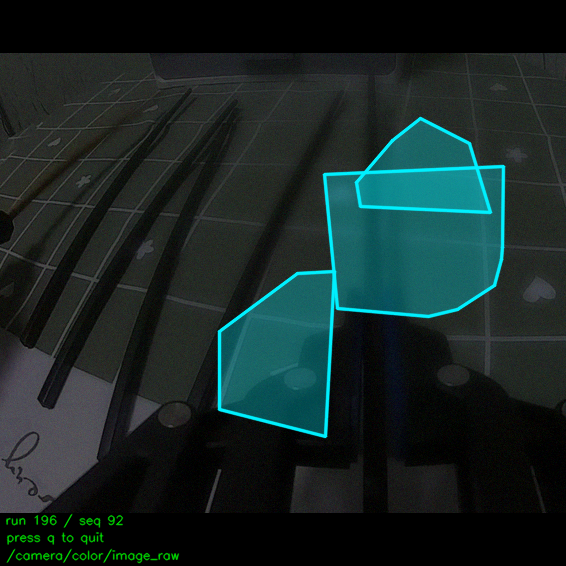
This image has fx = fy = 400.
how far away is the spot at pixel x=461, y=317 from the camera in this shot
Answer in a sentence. The camera's distance to the spot at pixel x=461, y=317 comes out to 0.15 meters.
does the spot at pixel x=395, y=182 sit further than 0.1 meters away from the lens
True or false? True.
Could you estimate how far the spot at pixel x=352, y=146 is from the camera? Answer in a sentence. From the viewpoint of this photo, the spot at pixel x=352, y=146 is 0.23 meters away.
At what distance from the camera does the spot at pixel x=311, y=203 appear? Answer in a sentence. The distance from the camera to the spot at pixel x=311, y=203 is 0.20 meters.
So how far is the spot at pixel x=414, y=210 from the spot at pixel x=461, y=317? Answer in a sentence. The estimated distance from the spot at pixel x=461, y=317 to the spot at pixel x=414, y=210 is 0.06 meters.
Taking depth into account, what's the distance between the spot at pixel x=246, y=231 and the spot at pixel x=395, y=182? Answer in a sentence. The estimated distance from the spot at pixel x=395, y=182 to the spot at pixel x=246, y=231 is 0.08 meters.
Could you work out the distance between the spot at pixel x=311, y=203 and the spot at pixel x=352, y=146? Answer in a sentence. The 3D distance between the spot at pixel x=311, y=203 and the spot at pixel x=352, y=146 comes to 0.06 meters.
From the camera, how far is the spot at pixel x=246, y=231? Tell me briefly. The depth of the spot at pixel x=246, y=231 is 0.20 meters.
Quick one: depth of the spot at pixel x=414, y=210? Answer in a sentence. The estimated depth of the spot at pixel x=414, y=210 from the camera is 0.19 meters.
